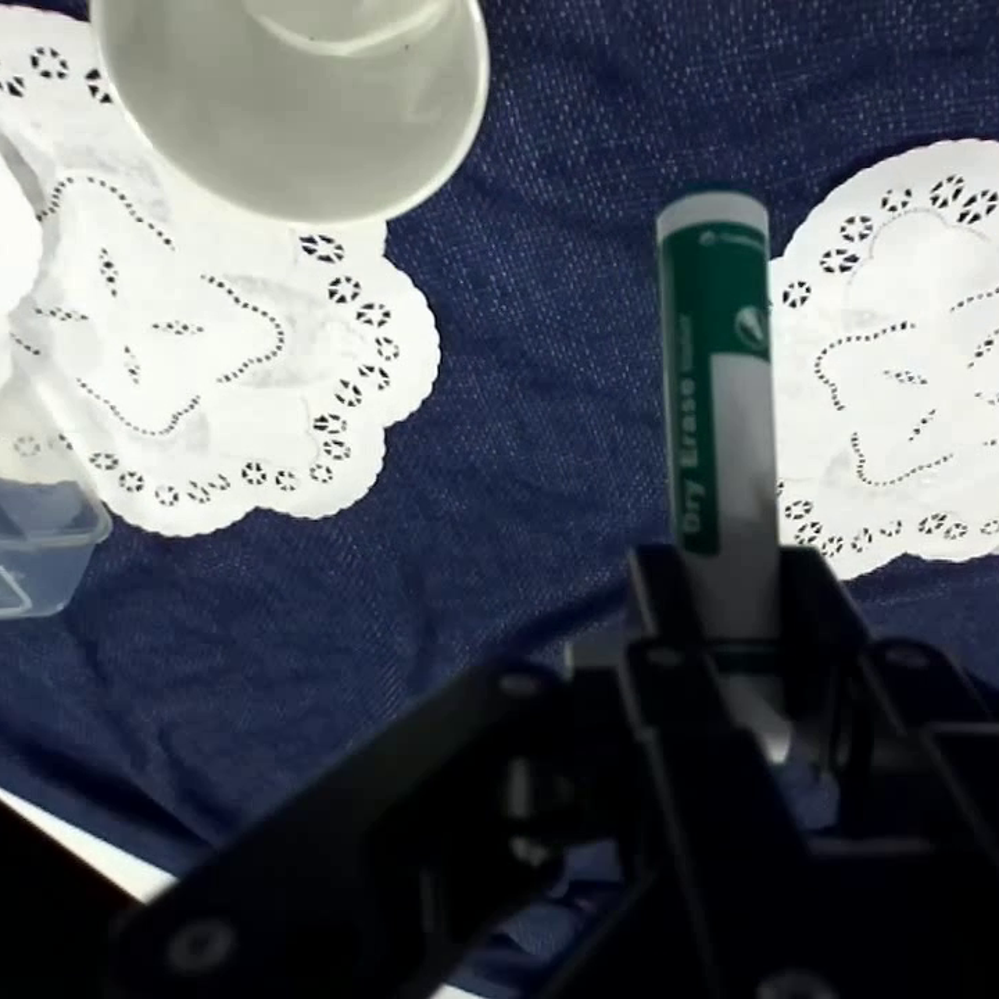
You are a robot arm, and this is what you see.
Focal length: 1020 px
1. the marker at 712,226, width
Best guess: 0.7 in.
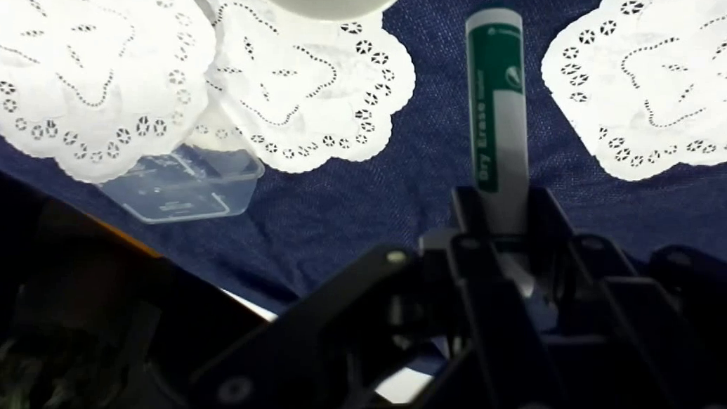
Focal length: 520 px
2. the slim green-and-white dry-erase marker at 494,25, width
Best guess: 0.7 in.
